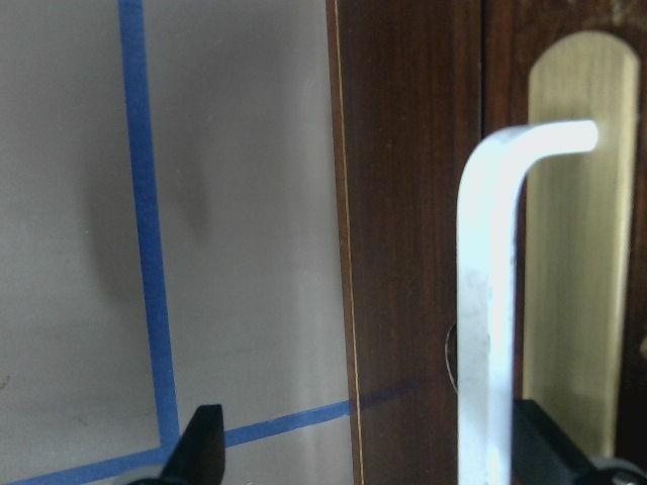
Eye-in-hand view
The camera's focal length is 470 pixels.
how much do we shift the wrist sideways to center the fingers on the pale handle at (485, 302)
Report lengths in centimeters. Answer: Close to 2.6 cm to the right.
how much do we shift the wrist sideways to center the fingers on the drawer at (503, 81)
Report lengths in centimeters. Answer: Close to 4.1 cm to the right.
